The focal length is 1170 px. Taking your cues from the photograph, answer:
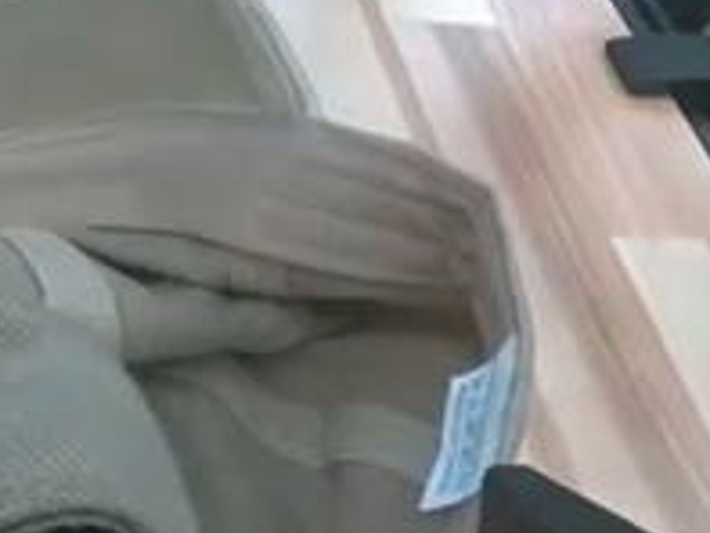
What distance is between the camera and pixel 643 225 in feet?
1.206

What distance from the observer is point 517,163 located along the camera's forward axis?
37.2 centimetres

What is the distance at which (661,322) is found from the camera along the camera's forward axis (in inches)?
13.42

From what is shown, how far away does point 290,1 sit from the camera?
398 mm

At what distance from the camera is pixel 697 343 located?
339mm
